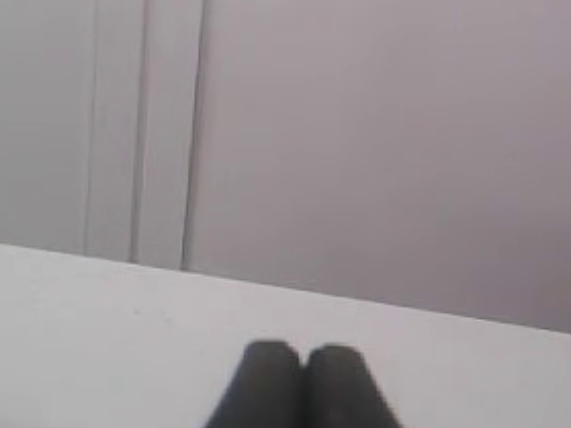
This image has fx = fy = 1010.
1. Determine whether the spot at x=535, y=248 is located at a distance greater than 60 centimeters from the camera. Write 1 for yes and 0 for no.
1
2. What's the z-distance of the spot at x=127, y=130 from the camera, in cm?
99.8
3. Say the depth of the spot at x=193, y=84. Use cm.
96.3
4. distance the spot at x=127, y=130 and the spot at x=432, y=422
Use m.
0.498
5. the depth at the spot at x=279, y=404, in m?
0.100
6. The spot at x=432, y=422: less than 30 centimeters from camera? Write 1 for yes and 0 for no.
0
